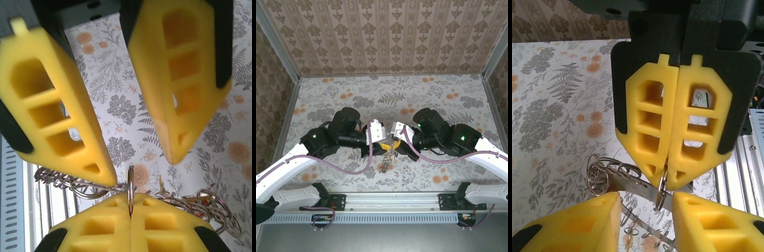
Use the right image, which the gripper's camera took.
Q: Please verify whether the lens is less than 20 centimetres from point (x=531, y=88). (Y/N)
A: N.
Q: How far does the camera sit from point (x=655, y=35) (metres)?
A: 0.071 metres.
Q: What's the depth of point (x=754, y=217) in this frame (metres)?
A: 0.066 metres.
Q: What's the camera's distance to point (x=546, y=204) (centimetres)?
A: 38.9 centimetres.
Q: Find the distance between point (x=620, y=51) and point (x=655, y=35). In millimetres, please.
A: 14 millimetres.
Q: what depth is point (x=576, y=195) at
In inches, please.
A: 15.4 inches.
